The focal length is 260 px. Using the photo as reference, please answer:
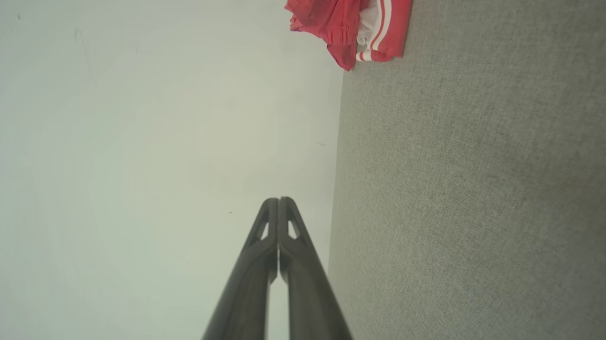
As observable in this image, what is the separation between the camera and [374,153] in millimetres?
317

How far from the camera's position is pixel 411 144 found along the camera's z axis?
0.245 meters

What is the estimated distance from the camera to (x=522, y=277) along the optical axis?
14.0 cm

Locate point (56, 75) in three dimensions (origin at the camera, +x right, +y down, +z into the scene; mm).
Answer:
(-519, -202, 538)

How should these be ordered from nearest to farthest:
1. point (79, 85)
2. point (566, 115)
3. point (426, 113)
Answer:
point (566, 115) < point (426, 113) < point (79, 85)

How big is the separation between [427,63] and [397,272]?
18.9 cm

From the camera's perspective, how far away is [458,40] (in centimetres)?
19.7

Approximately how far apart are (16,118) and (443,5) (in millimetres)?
814

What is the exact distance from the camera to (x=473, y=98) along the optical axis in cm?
18.2

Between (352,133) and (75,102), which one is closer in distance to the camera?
(352,133)

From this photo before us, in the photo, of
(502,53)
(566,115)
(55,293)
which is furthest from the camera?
(55,293)

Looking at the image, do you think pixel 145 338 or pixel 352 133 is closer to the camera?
pixel 352 133

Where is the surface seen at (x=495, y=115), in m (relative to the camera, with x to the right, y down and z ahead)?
(0.114, -0.032, 0.165)

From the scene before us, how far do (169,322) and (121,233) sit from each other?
0.329 m

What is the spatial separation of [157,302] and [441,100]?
86.4 centimetres

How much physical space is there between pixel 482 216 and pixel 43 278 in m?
0.999

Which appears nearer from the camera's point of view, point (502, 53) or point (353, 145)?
point (502, 53)

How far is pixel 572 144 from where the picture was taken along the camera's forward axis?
0.124 m

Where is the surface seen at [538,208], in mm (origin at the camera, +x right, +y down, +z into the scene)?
(120, 20, 137)

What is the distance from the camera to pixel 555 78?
0.133 metres

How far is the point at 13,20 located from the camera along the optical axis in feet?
1.625

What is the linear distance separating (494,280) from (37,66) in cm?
81.6

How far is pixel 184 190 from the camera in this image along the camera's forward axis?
644 millimetres
